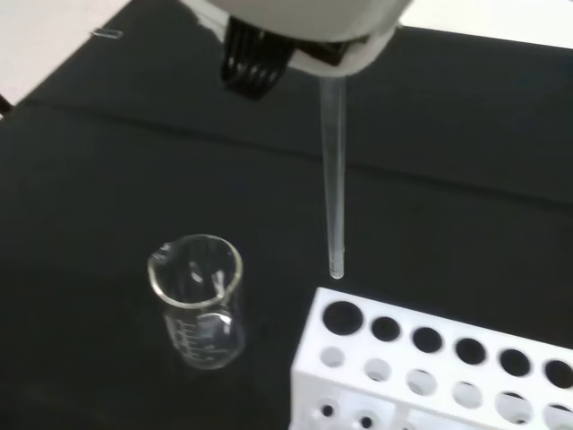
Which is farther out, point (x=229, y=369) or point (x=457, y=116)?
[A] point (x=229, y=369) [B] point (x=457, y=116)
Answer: B
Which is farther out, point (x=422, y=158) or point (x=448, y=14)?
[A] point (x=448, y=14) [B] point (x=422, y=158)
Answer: A
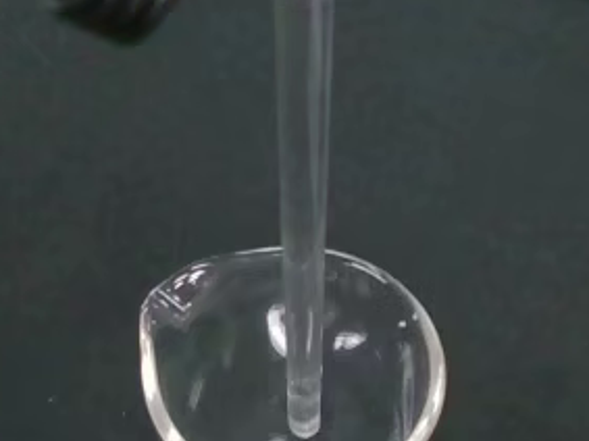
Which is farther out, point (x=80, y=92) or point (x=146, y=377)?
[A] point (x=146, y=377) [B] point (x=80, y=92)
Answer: B
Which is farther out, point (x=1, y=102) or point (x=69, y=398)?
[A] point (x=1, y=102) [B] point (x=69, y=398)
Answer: A
